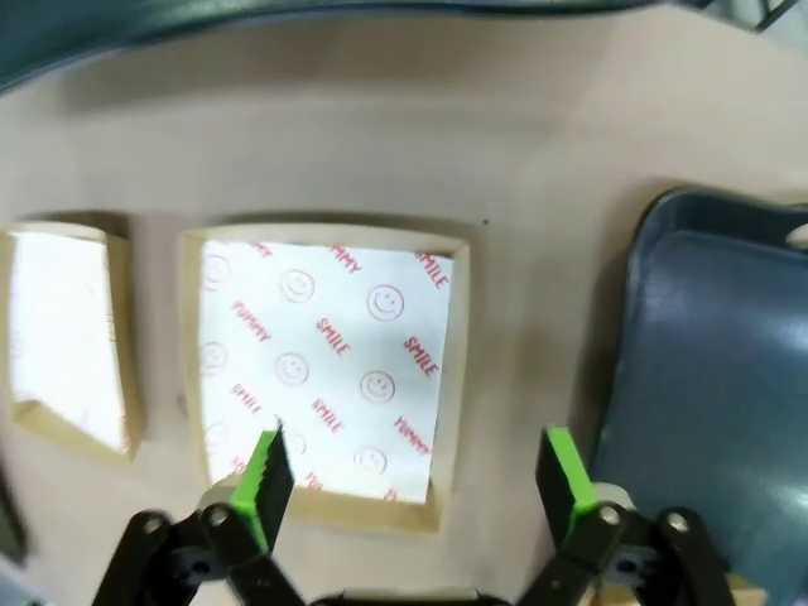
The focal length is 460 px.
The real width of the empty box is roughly 5.5 inches.
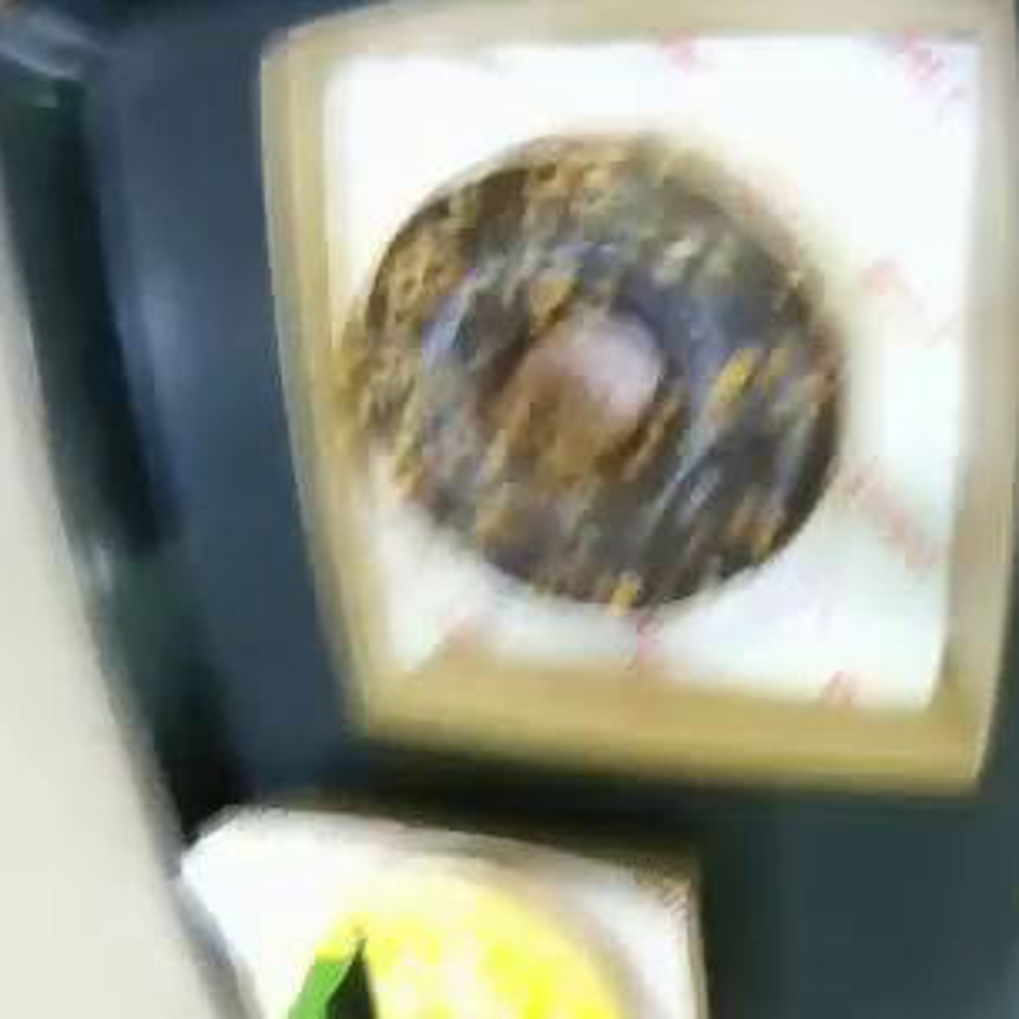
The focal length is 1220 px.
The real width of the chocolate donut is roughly 3.6 inches.
